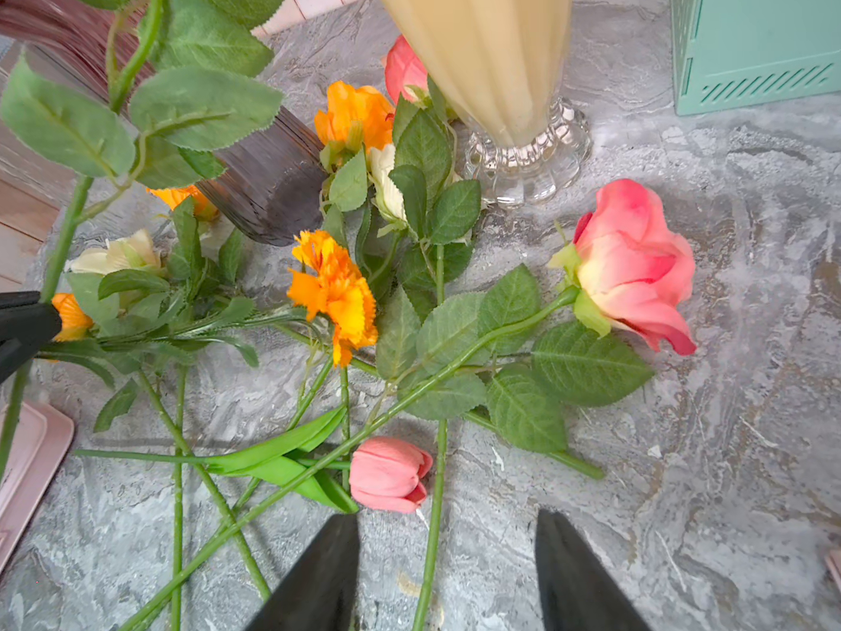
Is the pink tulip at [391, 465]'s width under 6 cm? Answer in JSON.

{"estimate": true}

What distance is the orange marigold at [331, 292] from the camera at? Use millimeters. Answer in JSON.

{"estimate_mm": 230}

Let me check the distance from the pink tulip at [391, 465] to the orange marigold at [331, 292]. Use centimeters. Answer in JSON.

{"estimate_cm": 9.7}

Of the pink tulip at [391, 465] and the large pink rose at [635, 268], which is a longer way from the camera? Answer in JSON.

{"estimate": "pink tulip"}

